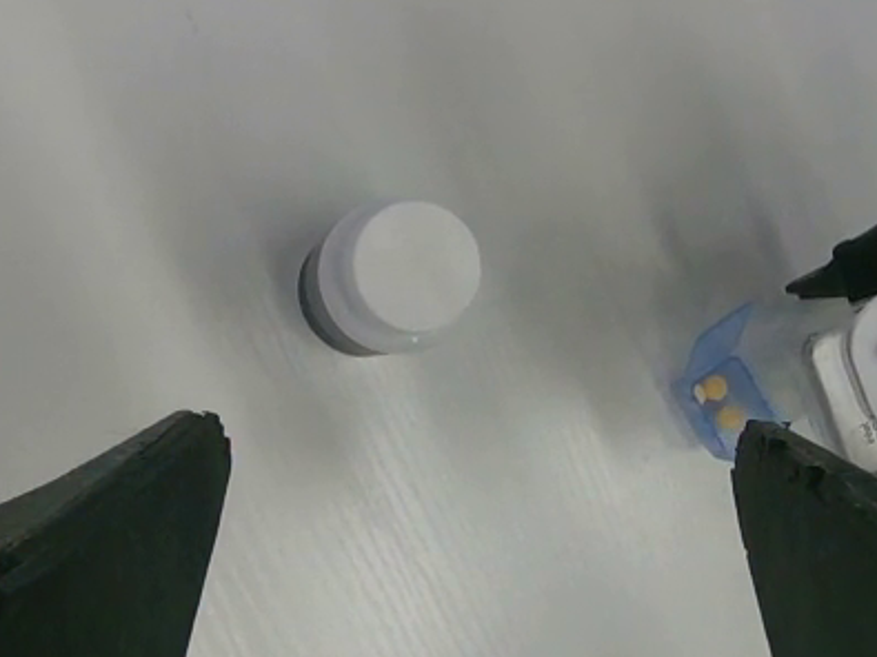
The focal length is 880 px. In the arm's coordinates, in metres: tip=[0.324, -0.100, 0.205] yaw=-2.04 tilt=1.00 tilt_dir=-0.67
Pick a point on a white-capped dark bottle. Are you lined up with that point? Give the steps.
White-capped dark bottle: at (387, 278)
Where the gripper would land if lowered straight down: (330, 419)
Error right in the image ≈ 0.004 m
Error up in the image ≈ 0.041 m
Image right, in the arm's axes = (cos(yaw), sin(yaw)) = (cos(-2.04), sin(-2.04)) = (-0.452, -0.892)
Image up, in the arm's axes = (-sin(yaw), cos(yaw)) = (0.892, -0.452)
Move = error right * image right + error up * image up = 0.004 * (-0.452, -0.892) + 0.041 * (0.892, -0.452) = (0.035, -0.022) m
New position = tip + move = (0.324, -0.100) + (0.035, -0.022) = (0.359, -0.122) m
Distance to move = sqrt(0.035^2 + (-0.022)^2) = 0.041 m
Lined up (within 0.02 m)? 0.041 >= 0.02, so no
